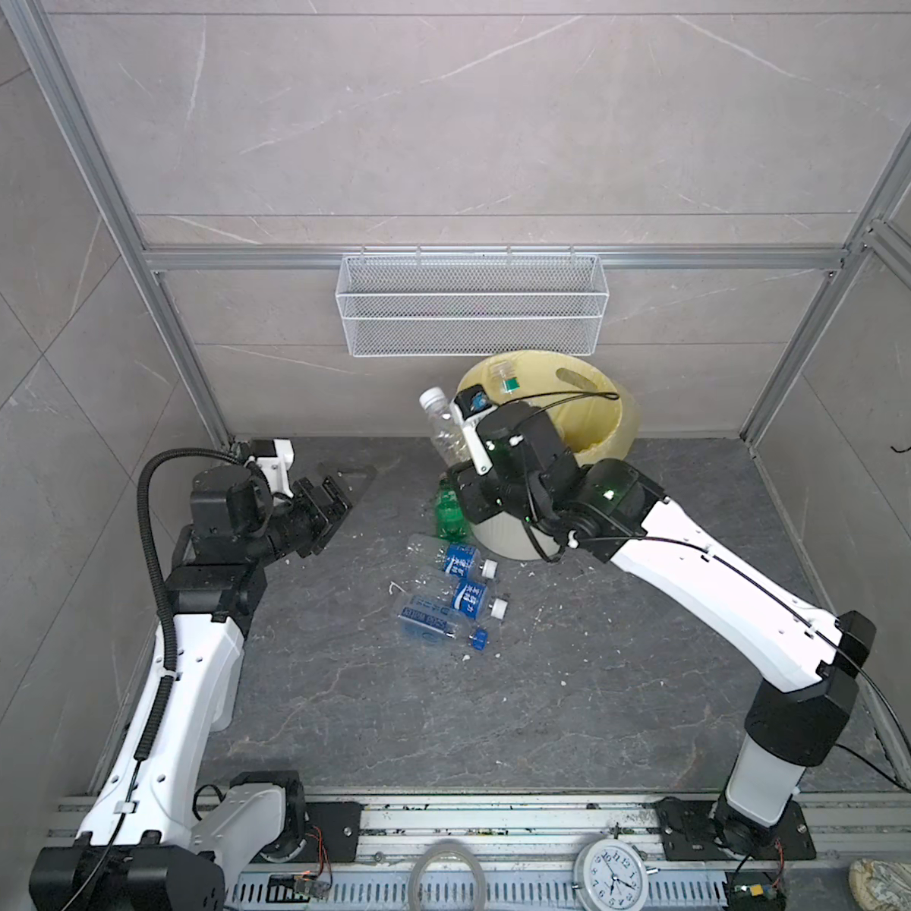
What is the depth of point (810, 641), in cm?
43.9
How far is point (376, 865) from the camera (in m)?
0.728
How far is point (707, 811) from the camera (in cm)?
76.3
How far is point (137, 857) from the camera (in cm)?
37.3
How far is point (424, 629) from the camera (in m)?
0.890
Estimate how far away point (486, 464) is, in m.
0.618
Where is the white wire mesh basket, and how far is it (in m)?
(372, 307), 0.908 m
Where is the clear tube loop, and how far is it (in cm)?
(436, 846), 76.0 cm
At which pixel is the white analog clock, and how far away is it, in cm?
(612, 873), 68.7 cm
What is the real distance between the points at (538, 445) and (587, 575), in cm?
57.5
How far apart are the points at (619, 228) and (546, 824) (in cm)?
91.5
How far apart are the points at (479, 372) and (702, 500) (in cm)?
54.3
